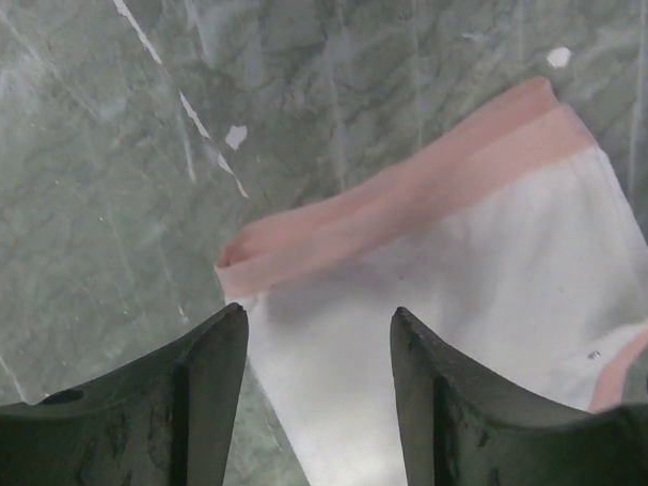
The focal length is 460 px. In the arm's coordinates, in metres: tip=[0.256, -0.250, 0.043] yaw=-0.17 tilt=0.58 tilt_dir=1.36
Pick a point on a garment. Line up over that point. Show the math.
Garment: pixel (486, 235)
Going straight down, the gripper lands at: (318, 284)
Error right in the image ≈ 0.060 m
Error up in the image ≈ 0.021 m
Image right, in the arm's axes = (cos(yaw), sin(yaw)) = (cos(-0.17), sin(-0.17)) = (0.986, -0.169)
Image up, in the arm's axes = (-sin(yaw), cos(yaw)) = (0.169, 0.986)
Move = error right * image right + error up * image up = 0.060 * (0.986, -0.169) + 0.021 * (0.169, 0.986) = (0.063, 0.011) m
Goal = tip + move = (0.256, -0.250) + (0.063, 0.011) = (0.319, -0.239) m
Length of the move = sqrt(0.063^2 + 0.011^2) = 0.064 m
Lined up already (within 0.02 m)? 0.064 >= 0.02, so no
